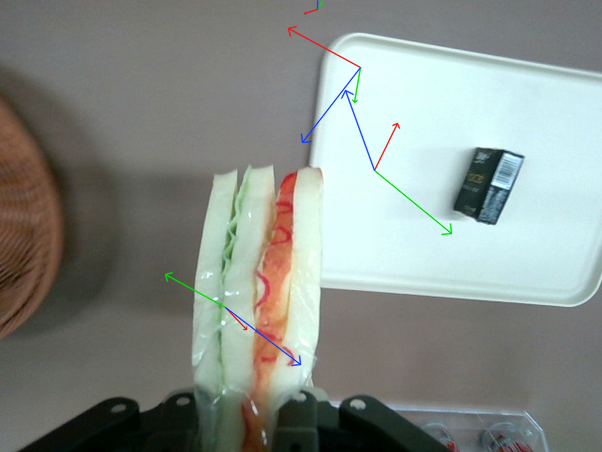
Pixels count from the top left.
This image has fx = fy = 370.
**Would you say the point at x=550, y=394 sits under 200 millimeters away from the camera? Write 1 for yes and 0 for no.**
0

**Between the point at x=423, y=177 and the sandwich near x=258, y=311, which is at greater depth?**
the point at x=423, y=177

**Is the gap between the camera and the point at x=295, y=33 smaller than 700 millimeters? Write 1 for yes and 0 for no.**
1

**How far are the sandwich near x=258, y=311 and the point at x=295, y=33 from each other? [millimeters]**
about 323 millimeters

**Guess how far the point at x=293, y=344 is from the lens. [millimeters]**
about 116 millimeters

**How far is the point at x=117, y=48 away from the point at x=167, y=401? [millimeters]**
about 350 millimeters

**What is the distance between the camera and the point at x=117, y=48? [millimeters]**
about 345 millimeters

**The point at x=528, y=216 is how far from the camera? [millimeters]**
about 424 millimeters

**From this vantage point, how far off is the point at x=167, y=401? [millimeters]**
about 116 millimeters

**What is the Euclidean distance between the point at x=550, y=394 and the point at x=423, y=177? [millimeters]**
about 361 millimeters

